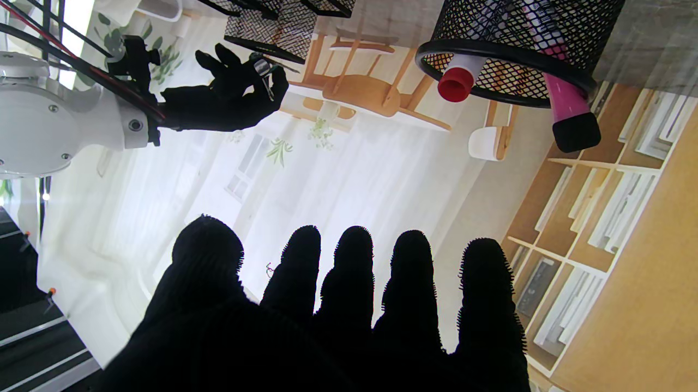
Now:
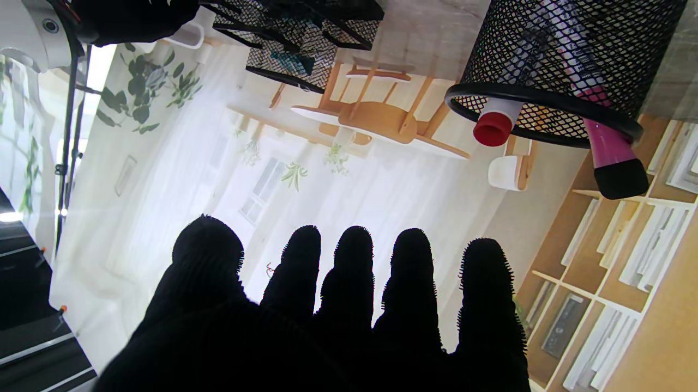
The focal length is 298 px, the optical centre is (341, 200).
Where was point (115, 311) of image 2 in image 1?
[104, 292]
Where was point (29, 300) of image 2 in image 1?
[19, 286]
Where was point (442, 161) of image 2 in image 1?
[424, 134]
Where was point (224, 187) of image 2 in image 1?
[209, 165]
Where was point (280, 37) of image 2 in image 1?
[257, 4]
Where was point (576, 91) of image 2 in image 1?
[533, 45]
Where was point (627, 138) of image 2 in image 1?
[583, 94]
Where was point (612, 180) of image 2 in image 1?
[567, 134]
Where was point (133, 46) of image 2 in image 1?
[107, 18]
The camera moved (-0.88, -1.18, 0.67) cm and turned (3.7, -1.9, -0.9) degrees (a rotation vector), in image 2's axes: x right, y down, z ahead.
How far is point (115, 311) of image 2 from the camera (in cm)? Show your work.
Same point in image 1: (104, 292)
Lens distortion: small
With the camera's turn undone = (104, 292) rotated by (-3.7, 1.9, 0.9) degrees = (113, 307)
Disparity in y = 307 - 311 = -4 px, too small to triangulate
Depth ≈ 88.8 cm
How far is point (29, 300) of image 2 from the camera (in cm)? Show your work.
Same point in image 1: (19, 286)
Lens distortion: too large to triangulate
Depth ≈ 213.0 cm
